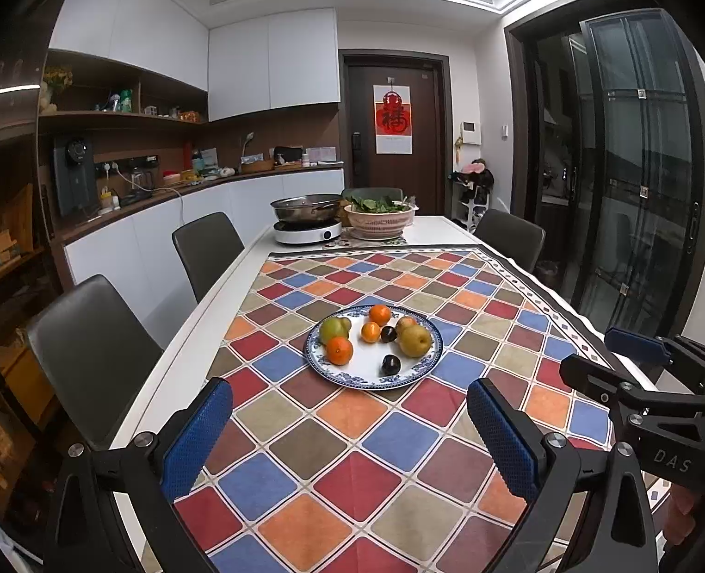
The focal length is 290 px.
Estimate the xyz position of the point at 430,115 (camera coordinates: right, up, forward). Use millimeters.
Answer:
(712, 1573, 2202)

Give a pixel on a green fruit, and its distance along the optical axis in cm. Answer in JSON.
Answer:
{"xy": [332, 330], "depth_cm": 43.2}

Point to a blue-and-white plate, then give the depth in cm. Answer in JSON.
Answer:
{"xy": [353, 378], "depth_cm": 37.5}

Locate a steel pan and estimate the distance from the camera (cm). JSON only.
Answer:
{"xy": [307, 207], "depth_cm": 89.6}

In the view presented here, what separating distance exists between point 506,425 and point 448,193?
2585 millimetres

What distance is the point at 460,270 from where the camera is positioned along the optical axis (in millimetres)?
727

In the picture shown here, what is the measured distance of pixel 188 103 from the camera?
1633 mm

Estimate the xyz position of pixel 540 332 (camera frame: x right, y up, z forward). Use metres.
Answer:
(0.359, -0.084, 0.454)

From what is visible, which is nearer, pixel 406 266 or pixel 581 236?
pixel 406 266

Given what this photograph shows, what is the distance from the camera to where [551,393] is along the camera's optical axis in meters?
0.318

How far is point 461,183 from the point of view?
7.156ft

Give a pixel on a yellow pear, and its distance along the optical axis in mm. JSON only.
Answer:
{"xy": [417, 340], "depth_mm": 400}

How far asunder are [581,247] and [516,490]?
1.829 meters

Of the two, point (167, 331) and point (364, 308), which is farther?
point (167, 331)

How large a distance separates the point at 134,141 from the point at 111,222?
92.7 centimetres

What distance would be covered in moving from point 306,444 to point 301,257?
0.643 meters

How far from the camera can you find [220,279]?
2.423 feet

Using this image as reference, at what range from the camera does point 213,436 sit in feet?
0.281

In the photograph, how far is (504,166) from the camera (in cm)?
185.0

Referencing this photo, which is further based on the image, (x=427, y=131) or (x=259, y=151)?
(x=427, y=131)

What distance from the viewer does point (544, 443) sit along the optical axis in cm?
6.1
